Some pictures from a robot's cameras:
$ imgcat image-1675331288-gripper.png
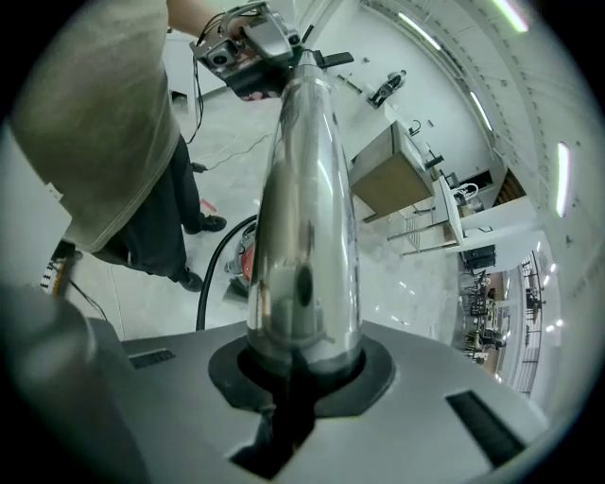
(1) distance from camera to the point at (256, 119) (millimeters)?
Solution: 1183
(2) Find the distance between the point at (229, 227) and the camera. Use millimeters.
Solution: 902
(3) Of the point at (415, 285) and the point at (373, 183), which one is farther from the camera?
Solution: point at (415, 285)
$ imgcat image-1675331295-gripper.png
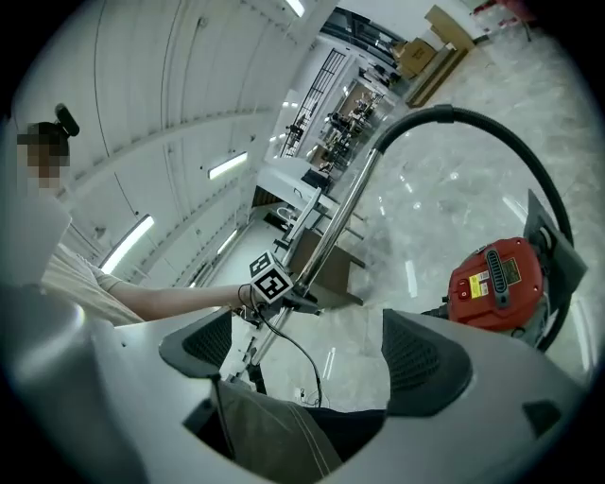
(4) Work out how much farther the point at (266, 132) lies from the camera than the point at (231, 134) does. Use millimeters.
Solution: 1084
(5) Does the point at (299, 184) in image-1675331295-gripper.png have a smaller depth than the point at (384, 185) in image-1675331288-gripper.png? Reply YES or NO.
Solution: NO
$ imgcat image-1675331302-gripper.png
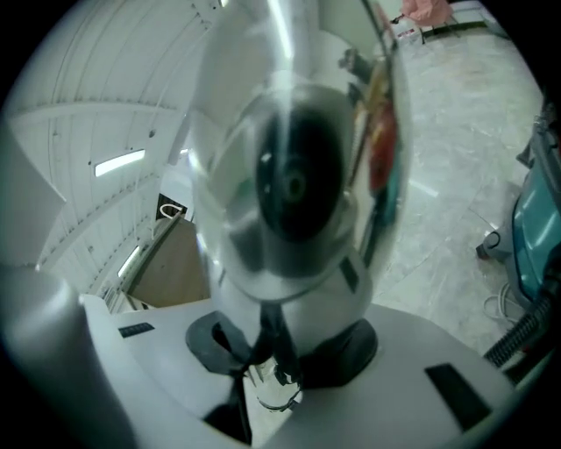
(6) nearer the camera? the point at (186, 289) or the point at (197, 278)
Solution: point at (186, 289)
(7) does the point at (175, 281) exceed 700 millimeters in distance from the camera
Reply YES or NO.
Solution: NO
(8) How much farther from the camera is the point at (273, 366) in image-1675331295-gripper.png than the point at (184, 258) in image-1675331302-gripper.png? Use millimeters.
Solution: 1340
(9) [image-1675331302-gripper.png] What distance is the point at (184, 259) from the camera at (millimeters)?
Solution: 502
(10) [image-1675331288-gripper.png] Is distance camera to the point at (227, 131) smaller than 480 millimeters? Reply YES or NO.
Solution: NO
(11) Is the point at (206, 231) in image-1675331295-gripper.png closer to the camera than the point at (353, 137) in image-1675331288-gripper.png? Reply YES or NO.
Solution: NO
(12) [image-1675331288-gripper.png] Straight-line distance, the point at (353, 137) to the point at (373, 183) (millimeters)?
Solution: 1430
